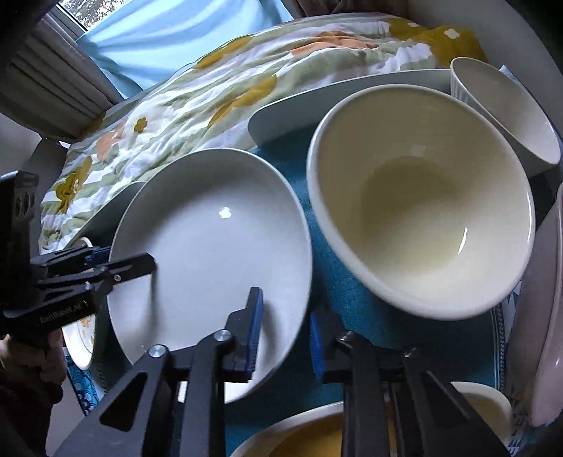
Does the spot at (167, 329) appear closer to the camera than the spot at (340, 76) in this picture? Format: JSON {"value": true}
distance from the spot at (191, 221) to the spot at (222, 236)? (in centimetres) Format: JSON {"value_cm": 3.7}
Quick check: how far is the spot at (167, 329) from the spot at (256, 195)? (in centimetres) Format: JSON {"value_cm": 12.7}
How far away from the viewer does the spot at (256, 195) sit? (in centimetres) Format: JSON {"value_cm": 14.8}
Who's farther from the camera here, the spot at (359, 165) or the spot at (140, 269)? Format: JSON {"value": "spot at (140, 269)"}
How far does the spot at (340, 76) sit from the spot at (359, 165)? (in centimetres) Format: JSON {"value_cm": 46.5}
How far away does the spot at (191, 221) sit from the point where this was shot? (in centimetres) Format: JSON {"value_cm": 17.5}
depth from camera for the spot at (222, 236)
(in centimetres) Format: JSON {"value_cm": 16.2}
